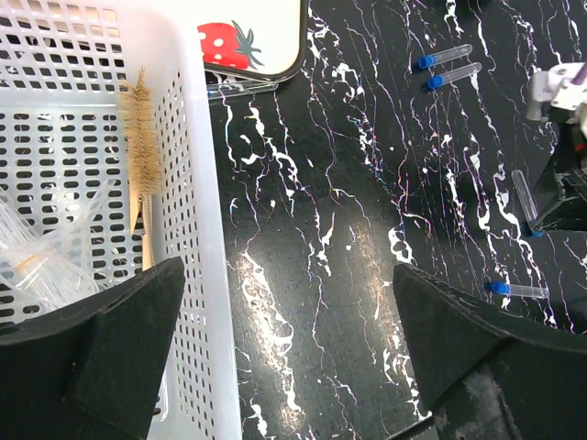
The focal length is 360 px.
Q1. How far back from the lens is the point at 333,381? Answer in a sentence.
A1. I'd estimate 34.6 centimetres.

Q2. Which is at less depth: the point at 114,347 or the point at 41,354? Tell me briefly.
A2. Closer: the point at 41,354

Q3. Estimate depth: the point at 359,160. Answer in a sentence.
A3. I'd estimate 38.6 centimetres.

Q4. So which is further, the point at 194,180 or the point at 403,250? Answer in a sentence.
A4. The more distant is the point at 403,250.

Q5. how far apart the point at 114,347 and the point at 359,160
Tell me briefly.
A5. Approximately 33.4 centimetres.

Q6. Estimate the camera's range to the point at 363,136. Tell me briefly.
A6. Looks like 39.2 centimetres.

